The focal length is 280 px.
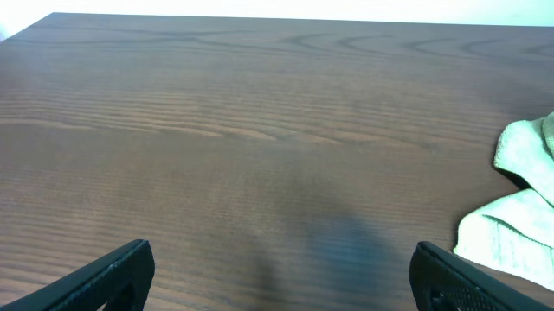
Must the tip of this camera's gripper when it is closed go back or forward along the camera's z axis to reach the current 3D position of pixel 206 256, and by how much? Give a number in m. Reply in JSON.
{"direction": "forward", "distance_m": 0.132}

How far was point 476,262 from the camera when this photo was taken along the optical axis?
221mm

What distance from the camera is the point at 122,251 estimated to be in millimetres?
81

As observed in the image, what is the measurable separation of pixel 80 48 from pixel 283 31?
354 millimetres

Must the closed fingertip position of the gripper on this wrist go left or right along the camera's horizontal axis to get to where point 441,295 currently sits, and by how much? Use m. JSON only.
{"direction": "right", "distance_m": 0.047}

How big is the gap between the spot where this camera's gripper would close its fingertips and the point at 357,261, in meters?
0.151

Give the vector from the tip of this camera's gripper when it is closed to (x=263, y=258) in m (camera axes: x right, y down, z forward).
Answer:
(-0.012, 0.049, 0.130)

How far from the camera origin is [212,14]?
1.877 ft

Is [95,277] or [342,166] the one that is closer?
[95,277]

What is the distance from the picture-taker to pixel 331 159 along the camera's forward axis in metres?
0.298

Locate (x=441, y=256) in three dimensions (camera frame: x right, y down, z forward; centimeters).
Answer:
(4.7, 2.9, 8.0)

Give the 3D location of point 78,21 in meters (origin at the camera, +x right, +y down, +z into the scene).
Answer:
(-0.408, -0.275, 0.564)

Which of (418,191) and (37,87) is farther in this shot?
(37,87)

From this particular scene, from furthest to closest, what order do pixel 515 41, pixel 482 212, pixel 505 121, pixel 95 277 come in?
pixel 515 41 > pixel 505 121 > pixel 482 212 > pixel 95 277

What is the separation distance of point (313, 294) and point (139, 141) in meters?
0.247

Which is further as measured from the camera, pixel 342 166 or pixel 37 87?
pixel 37 87

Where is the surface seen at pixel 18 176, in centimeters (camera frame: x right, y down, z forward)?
(-26.8, 2.1, 28.6)

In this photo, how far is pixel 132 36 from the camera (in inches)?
20.08

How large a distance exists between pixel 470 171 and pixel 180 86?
37.0 cm

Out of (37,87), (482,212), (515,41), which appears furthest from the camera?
(515,41)

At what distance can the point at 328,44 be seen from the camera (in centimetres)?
47.7

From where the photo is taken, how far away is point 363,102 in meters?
0.365

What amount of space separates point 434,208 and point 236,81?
294 millimetres

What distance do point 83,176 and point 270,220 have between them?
0.199 metres

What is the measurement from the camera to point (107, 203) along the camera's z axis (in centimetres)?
26.2

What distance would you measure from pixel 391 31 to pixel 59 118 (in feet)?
1.772

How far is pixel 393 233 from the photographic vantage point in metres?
0.239
